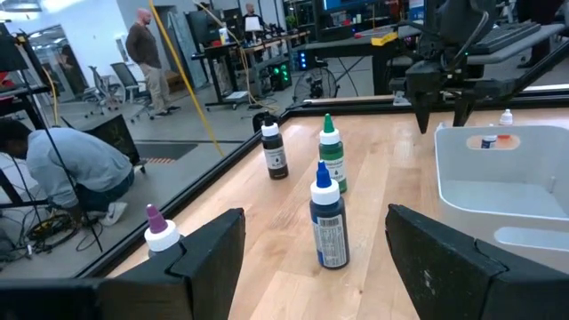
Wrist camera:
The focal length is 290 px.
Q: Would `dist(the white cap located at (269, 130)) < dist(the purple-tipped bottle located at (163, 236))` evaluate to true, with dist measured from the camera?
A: no
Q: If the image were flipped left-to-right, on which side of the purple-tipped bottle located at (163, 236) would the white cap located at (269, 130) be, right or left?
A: left
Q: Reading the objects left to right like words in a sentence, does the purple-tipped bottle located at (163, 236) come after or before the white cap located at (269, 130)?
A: before
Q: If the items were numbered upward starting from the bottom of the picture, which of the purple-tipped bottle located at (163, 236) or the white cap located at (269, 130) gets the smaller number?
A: the purple-tipped bottle
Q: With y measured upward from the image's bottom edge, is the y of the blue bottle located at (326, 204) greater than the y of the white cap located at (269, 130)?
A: no
